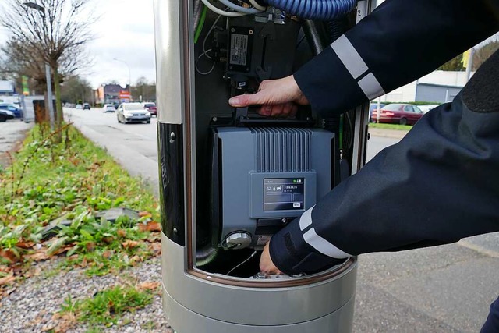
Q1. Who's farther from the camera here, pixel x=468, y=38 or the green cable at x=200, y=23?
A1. green cable at x=200, y=23

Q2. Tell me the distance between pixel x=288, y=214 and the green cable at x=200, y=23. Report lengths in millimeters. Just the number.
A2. 375

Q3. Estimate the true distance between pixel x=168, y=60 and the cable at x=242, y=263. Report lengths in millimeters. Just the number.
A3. 422

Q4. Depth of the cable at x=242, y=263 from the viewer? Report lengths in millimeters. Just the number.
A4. 1034

